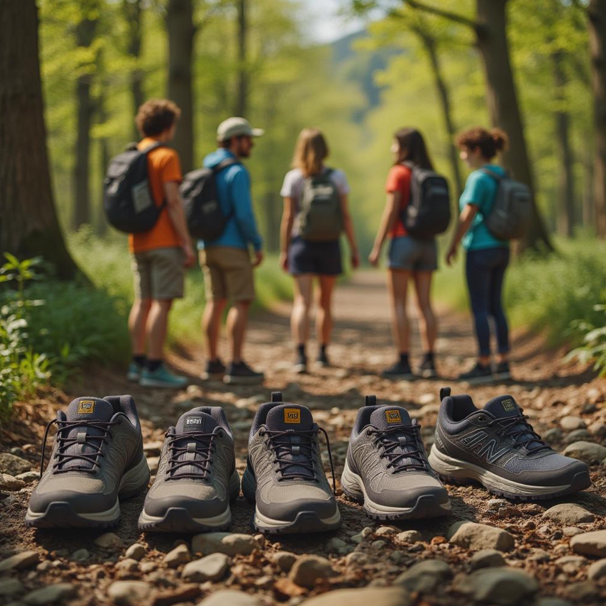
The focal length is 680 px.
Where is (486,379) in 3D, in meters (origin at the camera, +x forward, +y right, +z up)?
(5.96, 1.61, -0.67)

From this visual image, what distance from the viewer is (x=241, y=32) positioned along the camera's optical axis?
20.0m

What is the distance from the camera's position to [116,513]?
2608 millimetres

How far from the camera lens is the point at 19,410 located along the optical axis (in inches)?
160

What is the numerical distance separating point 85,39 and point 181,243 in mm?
13026

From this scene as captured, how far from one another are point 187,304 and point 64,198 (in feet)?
93.6

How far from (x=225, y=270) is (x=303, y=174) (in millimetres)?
1237

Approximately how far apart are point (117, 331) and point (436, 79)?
16.0 meters

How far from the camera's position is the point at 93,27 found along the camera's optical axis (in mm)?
16718

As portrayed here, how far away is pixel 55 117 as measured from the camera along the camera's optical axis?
66.1 ft

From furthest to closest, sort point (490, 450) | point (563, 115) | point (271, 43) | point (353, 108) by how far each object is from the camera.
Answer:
point (353, 108) > point (271, 43) > point (563, 115) > point (490, 450)

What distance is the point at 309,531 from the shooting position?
250 centimetres

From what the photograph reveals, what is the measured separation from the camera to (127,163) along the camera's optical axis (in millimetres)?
5439

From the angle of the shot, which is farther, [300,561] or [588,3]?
[588,3]

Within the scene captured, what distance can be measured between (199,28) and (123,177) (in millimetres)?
7143

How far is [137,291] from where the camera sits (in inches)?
228

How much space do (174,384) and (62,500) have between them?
3.21m

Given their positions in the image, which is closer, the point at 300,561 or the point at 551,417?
the point at 300,561

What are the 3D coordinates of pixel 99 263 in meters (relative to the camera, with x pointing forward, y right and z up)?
(8.57, -2.56, 0.50)

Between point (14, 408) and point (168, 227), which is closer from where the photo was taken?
point (14, 408)

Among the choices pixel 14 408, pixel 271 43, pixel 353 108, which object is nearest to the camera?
pixel 14 408

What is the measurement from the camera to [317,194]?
6.26 meters

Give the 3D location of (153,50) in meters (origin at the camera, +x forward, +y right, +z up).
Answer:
(21.74, -4.79, 8.08)
